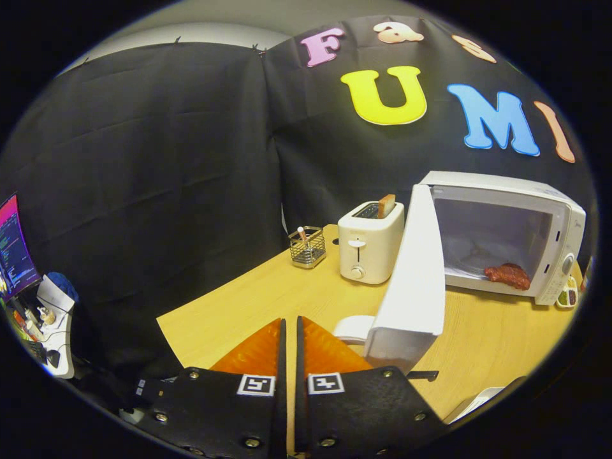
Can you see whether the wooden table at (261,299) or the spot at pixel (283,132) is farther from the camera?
the spot at pixel (283,132)
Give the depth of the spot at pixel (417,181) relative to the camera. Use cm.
64.1 cm
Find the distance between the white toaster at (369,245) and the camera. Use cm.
40.4 cm
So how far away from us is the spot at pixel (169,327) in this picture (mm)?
370 mm
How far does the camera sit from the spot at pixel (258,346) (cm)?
9.7 cm
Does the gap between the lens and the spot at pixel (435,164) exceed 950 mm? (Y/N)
N
